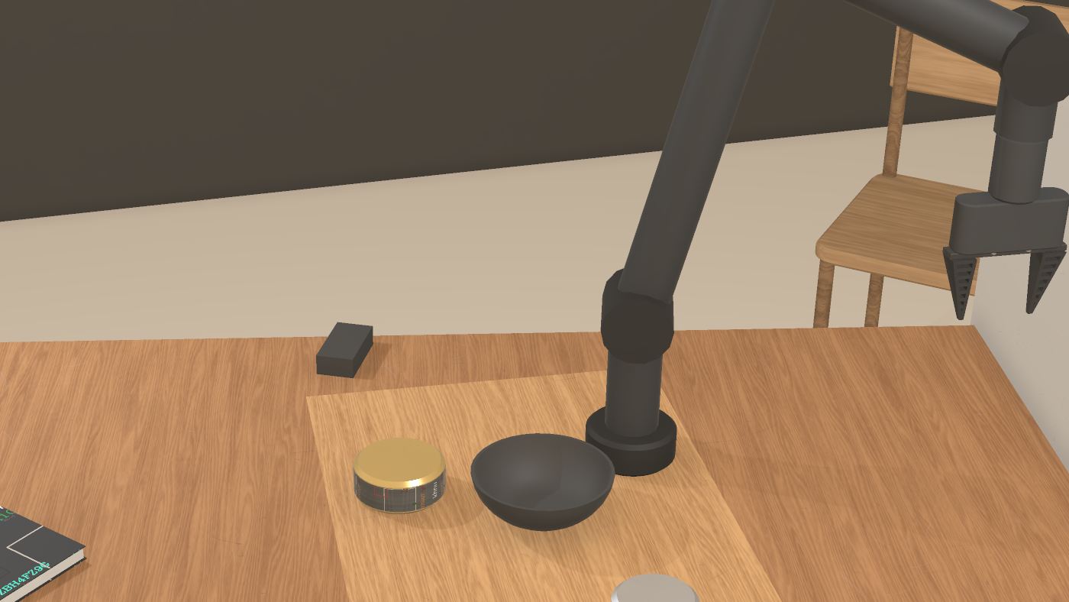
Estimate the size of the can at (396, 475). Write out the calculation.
Actual span ≈ 8.3 cm
Opposite edges: (353, 475), (445, 475)
Span in pixels = 445 − 353 = 92 px
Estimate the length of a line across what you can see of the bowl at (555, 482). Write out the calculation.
Actual span ≈ 12.8 cm
Opposite edges: (473, 482), (613, 482)
Span in pixels = 613 − 473 = 140 px
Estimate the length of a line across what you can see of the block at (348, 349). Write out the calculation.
Actual span ≈ 4.8 cm
Opposite edges: (321, 347), (367, 352)
Span in pixels = √((367 − 321)² + (352 − 347)²) = 46 px
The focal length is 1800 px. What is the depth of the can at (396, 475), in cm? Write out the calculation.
Distance = focal length × actual span / span in pixels = 1800 × 8.3 / 92 = 162.4 cm
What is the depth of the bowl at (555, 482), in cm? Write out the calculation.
Distance = focal length × actual span / span in pixels = 1800 × 12.8 / 140 = 164.6 cm
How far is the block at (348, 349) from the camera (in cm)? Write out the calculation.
Distance = focal length × actual span / span in pixels = 1800 × 4.8 / 46 = 187.8 cm
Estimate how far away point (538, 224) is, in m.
4.46
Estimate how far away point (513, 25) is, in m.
4.61
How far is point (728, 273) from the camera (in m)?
4.24
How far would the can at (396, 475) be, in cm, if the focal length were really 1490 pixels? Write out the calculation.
Distance = focal length × actual span / span in pixels = 1490 × 8.3 / 92 = 134.4 cm
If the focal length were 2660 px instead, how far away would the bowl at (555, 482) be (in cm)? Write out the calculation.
Distance = focal length × actual span / span in pixels = 2660 × 12.8 / 140 = 243.2 cm
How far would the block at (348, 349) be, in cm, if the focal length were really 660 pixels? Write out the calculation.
Distance = focal length × actual span / span in pixels = 660 × 4.8 / 46 = 68.9 cm
